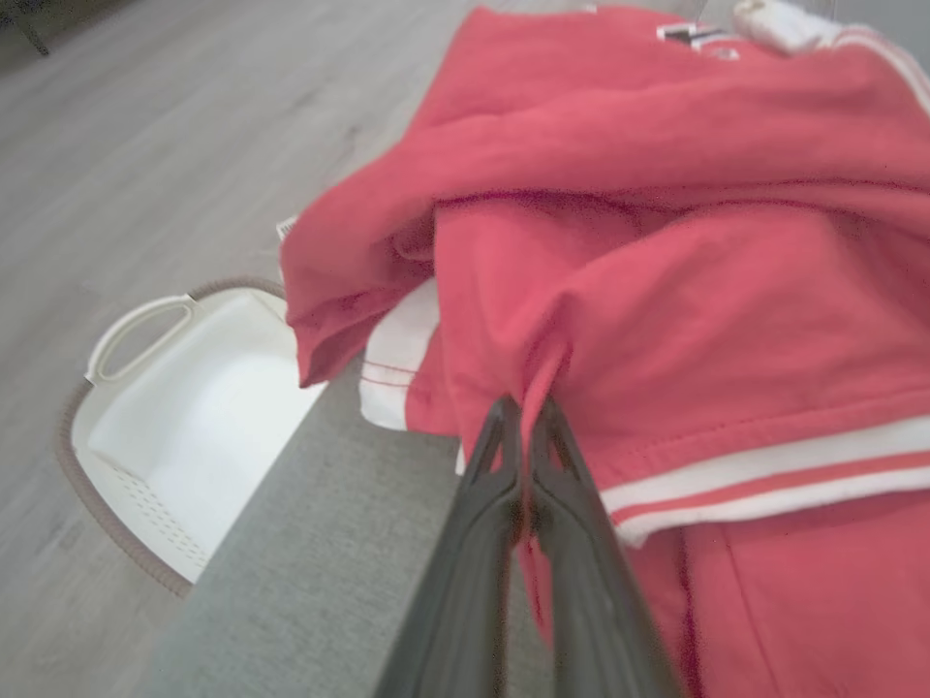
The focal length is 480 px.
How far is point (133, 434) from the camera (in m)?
0.458
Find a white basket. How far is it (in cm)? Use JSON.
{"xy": [185, 406], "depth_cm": 48.7}
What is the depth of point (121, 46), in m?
1.135
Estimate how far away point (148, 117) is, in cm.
95.1
